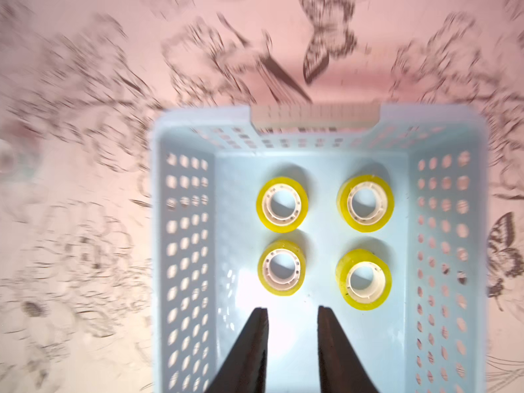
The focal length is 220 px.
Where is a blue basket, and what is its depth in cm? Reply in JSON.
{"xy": [418, 341], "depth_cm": 20.0}
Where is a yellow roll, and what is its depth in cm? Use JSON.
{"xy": [365, 299], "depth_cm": 20.7}
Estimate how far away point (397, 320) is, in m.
0.22
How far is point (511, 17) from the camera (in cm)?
20.7
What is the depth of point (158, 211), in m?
0.15
